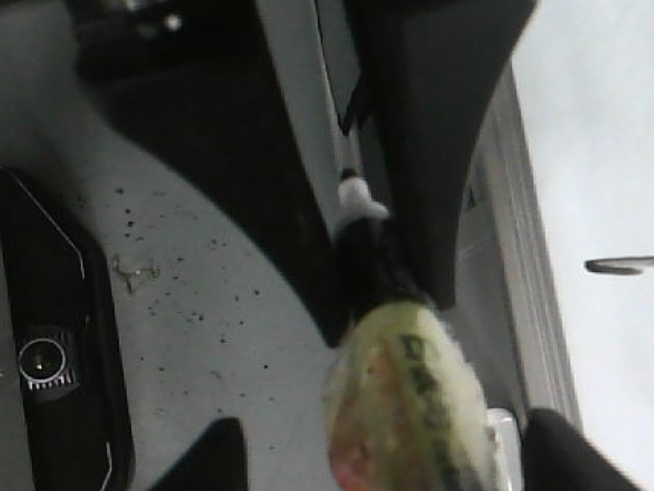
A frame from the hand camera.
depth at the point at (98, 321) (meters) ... 0.951
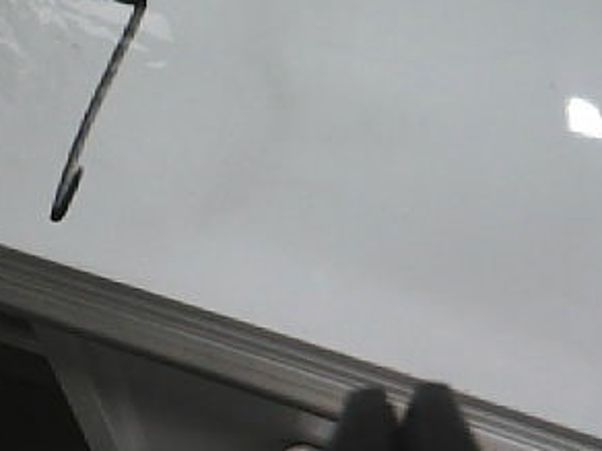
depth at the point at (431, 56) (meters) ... 0.279
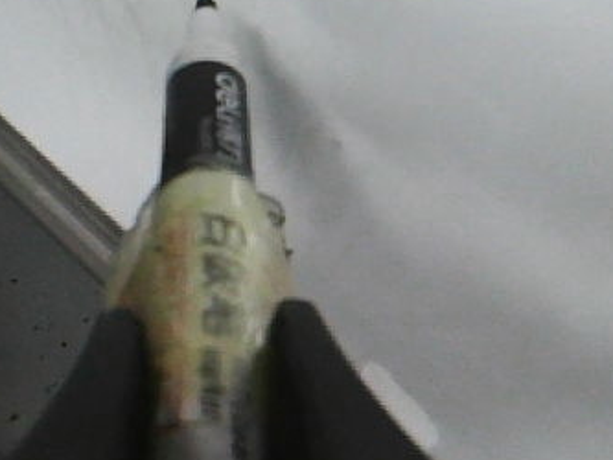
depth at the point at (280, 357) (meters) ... 0.106
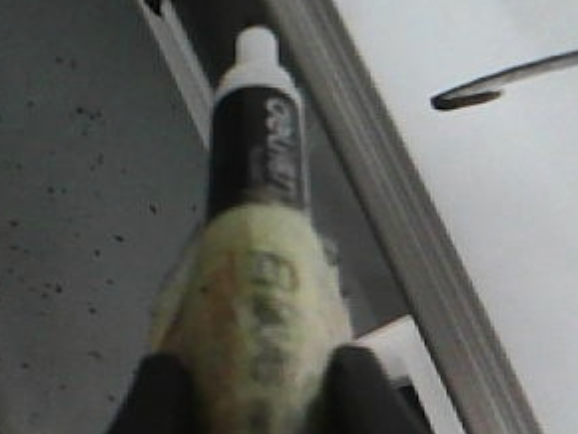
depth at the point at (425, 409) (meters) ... 0.419
